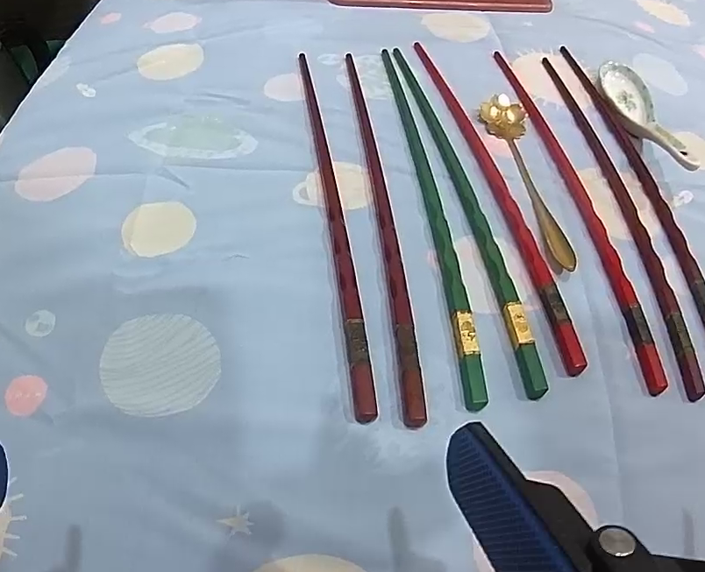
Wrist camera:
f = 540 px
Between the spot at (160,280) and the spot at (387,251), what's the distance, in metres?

That's roughly 0.098 metres.

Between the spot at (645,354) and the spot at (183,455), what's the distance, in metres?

That's roughly 0.186 metres.

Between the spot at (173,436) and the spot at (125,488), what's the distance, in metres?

That's roughly 0.026 metres.

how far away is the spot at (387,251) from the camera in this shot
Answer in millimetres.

It's roughly 230 millimetres from the lens.

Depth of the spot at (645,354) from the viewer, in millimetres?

Around 201 millimetres.

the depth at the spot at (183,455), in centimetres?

Estimated at 17.6 centimetres.

